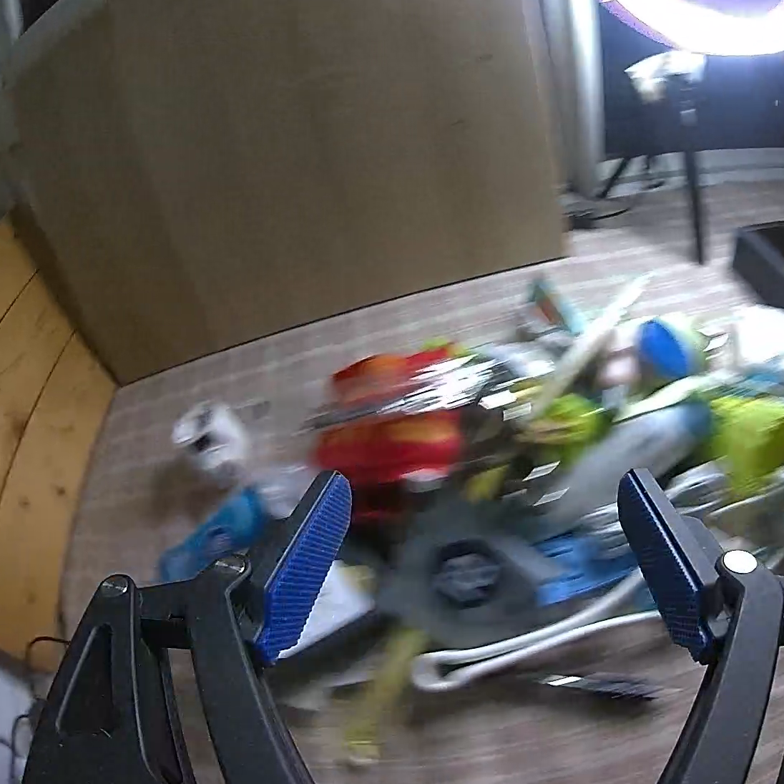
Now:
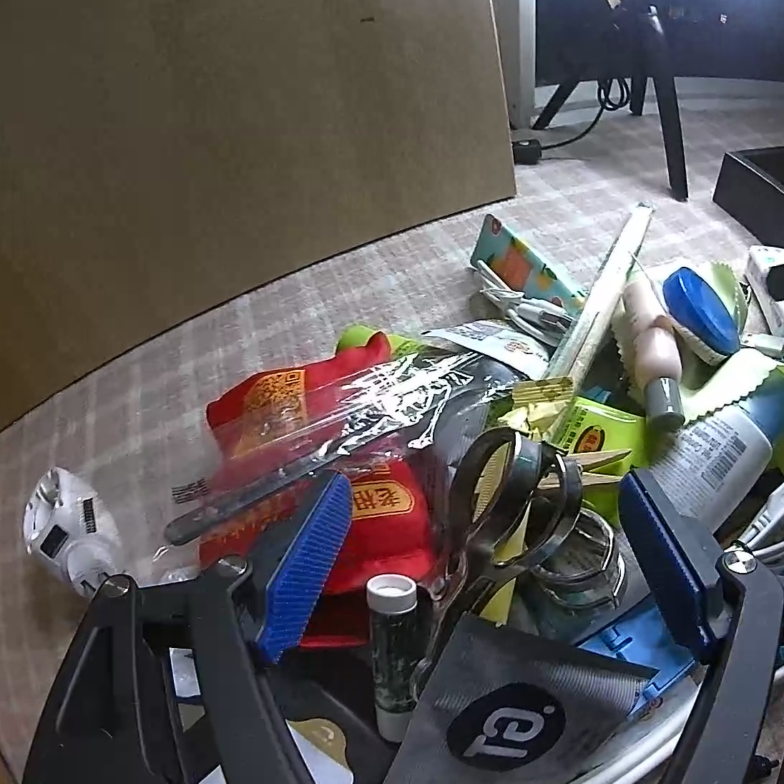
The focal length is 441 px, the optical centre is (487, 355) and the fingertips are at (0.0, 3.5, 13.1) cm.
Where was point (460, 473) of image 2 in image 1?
[481, 427]
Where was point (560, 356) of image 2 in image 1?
[556, 367]
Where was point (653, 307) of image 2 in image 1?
[622, 344]
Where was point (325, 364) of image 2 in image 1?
[411, 358]
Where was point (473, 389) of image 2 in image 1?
[500, 380]
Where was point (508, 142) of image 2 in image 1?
[564, 214]
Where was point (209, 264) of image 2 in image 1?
[336, 284]
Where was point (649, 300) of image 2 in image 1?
[621, 339]
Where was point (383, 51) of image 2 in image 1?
[467, 144]
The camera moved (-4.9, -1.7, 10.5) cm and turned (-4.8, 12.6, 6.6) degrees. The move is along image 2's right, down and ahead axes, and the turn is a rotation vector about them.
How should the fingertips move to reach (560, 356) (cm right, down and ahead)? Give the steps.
Same point in image 1: (556, 367)
Lens distortion: small
With the camera's turn undone = (556, 367) rotated by (4.8, -12.6, -6.6) degrees = (457, 328)
Disparity in x = 457 - 560 = -103 px
Pixels from centre = 457 - 487 = -30 px
Depth = (focal length * move right - pixels from centre * move ahead) / disparity = (441 * (-4.9) - (-30) * 10.5) / (-103) = (-2160.9 - (-315)) / (-103) = -1845.9 / (-103) = 17.9 cm
Right of the camera = (x - centre x) * depth / focal length = (560 - 487) * 17.9 / 441 = 3.0 cm
Down from the camera = (y - centre y) * depth / focal length = (356 - 355) * 17.9 / 441 = 0.0 cm
From the fingertips = (right, down, depth) - fingertips = (3.0, 0.0, 17.9) - (0.0, 3.5, 13.1) = (3.0, -3.5, 4.8) cm
Would closing now pinch that exact spot? no
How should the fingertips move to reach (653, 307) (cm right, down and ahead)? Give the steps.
Same point in image 1: (622, 344)
Lens distortion: small
With the camera's turn undone = (622, 344) rotated by (4.8, -12.6, -6.6) degrees = (518, 299)
Disparity in x = 518 - 653 = -135 px
Pixels from centre = 518 - 487 = 31 px
Depth = (focal length * move right - pixels from centre * move ahead) / disparity = (441 * (-4.9) - 31 * 10.5) / (-135) = (-2160.9 - 325.5) / (-135) = -2486.4 / (-135) = 18.4 cm
Right of the camera: about 7.3 cm
Down from the camera: about -2.1 cm
From the fingertips = (right, down, depth) - fingertips = (7.3, -2.1, 18.4) - (0.0, 3.5, 13.1) = (7.3, -5.6, 5.3) cm
Would closing now pinch that exact spot? no
